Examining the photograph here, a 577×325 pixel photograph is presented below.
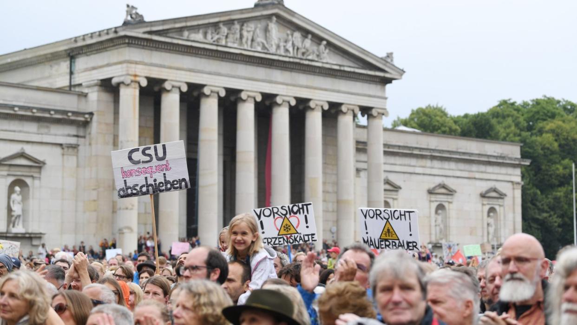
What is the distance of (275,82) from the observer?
57.9 m

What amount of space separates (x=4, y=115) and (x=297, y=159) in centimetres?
1939

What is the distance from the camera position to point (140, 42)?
52312 mm

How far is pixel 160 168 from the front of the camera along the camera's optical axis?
20.0 meters

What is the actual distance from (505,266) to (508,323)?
850 millimetres

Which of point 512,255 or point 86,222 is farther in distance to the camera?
point 86,222

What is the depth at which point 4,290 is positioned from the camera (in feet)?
32.1

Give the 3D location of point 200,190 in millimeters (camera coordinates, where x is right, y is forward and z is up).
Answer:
(-4573, 54125, -1472)

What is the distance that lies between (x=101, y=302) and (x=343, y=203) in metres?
50.1

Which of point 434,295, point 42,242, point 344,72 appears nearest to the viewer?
point 434,295

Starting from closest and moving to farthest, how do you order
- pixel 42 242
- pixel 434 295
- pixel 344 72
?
1. pixel 434 295
2. pixel 42 242
3. pixel 344 72

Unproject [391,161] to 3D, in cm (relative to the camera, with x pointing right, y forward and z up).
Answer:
(693, 7019, 6)

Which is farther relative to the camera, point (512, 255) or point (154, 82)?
point (154, 82)

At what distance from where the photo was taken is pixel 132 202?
5147cm

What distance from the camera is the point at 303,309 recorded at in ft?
28.5

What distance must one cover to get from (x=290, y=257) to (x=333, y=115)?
40941 millimetres

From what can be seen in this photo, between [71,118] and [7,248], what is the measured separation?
3159cm

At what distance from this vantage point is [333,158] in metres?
64.4

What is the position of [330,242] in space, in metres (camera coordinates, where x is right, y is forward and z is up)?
(2.43, 60.88, -4.64)

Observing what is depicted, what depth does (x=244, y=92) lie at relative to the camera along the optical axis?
56438 mm

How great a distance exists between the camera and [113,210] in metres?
53.3

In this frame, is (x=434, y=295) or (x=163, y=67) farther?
(x=163, y=67)

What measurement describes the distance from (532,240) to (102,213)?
45.7 metres
